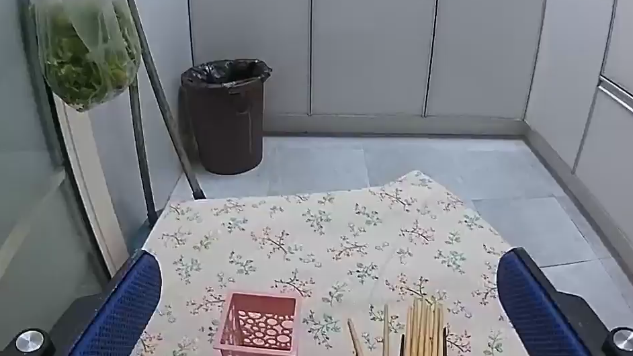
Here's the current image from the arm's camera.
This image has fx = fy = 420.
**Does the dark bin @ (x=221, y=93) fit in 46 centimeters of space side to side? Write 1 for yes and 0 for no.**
1

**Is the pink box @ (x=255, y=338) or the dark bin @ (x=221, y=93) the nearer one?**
The pink box.

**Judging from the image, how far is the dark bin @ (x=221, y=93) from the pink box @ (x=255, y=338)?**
31.7 inches.

